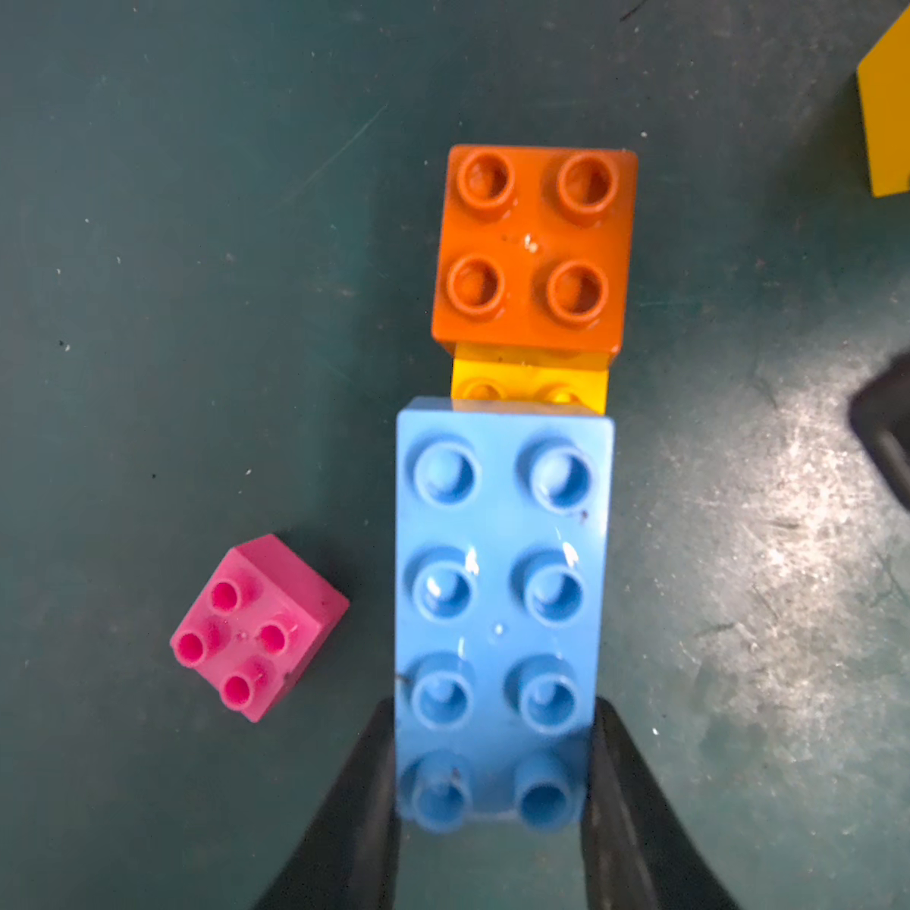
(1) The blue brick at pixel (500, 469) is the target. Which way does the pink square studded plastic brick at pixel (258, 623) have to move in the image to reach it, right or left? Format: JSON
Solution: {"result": "right"}
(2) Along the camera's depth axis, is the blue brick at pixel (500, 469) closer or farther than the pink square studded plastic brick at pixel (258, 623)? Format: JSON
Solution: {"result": "closer"}
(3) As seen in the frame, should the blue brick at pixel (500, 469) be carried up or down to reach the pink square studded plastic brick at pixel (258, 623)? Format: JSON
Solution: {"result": "down"}
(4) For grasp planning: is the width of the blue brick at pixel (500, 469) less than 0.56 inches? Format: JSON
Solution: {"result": false}
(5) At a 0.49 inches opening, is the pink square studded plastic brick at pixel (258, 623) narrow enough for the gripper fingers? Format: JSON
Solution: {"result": false}
